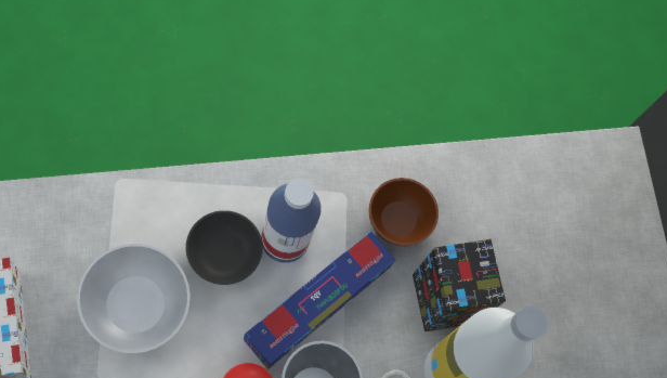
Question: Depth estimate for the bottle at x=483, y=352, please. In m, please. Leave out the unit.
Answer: 1.05

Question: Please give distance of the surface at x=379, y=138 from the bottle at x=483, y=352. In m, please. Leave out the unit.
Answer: 1.02

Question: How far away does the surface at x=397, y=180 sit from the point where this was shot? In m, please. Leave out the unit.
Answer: 1.29

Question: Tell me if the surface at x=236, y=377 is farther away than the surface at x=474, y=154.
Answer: No

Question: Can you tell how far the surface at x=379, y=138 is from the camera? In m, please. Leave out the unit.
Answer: 2.04

